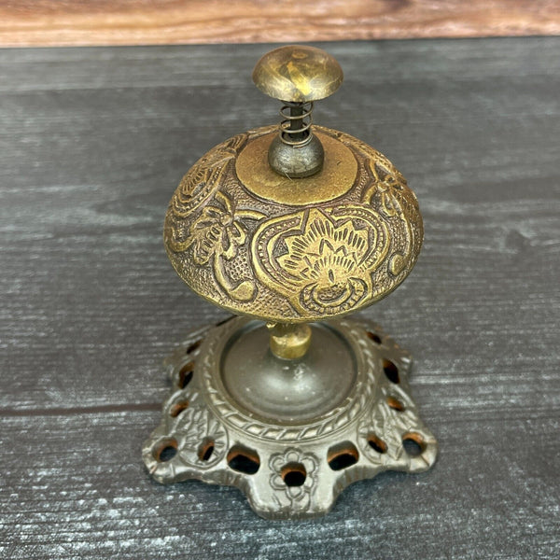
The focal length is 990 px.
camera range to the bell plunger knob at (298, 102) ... 0.284 m
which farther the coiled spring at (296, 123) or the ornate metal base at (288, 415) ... the ornate metal base
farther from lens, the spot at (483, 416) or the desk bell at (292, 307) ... the spot at (483, 416)
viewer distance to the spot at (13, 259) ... 0.451 m
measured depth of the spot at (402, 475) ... 0.356 m
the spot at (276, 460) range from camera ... 0.344 m
